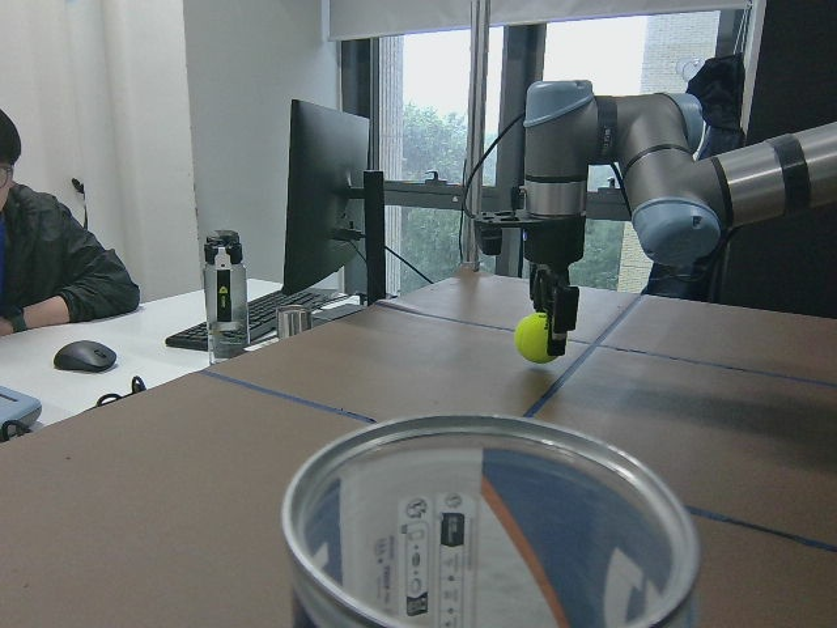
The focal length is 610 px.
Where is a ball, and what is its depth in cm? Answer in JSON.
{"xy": [532, 327], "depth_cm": 78.8}
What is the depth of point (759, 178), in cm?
55.9
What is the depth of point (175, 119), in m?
2.233
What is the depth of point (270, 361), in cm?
80.0
